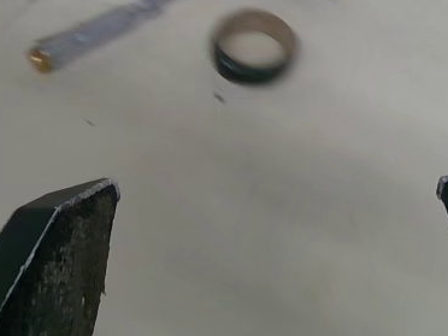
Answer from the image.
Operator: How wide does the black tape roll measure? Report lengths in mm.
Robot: roughly 44mm
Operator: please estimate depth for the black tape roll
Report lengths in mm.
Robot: roughly 252mm
